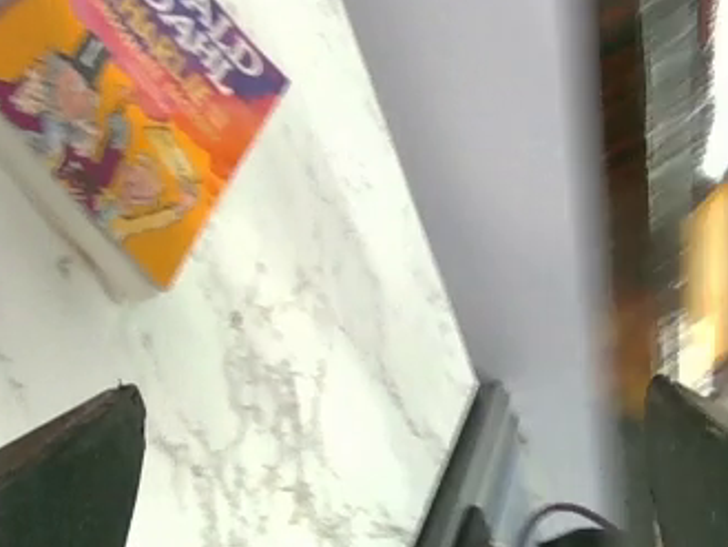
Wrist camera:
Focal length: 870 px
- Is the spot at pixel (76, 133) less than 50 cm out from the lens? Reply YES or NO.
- YES
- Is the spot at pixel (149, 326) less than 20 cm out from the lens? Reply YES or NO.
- NO
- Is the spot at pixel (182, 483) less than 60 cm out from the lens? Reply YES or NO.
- YES
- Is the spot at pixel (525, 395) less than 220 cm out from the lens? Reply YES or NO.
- YES
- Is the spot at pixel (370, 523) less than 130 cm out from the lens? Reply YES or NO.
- YES
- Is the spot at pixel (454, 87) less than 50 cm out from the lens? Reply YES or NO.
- NO
